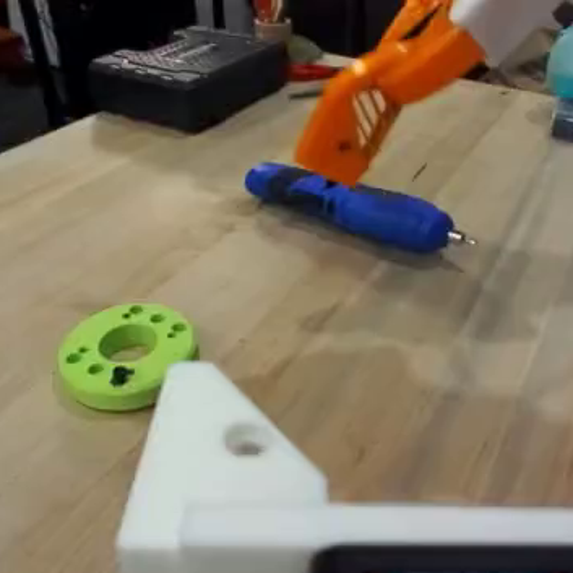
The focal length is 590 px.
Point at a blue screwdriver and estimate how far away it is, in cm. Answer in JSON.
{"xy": [346, 203], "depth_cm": 52.2}
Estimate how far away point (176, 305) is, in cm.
45.6
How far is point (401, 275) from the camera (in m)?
0.499
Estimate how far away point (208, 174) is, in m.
0.634
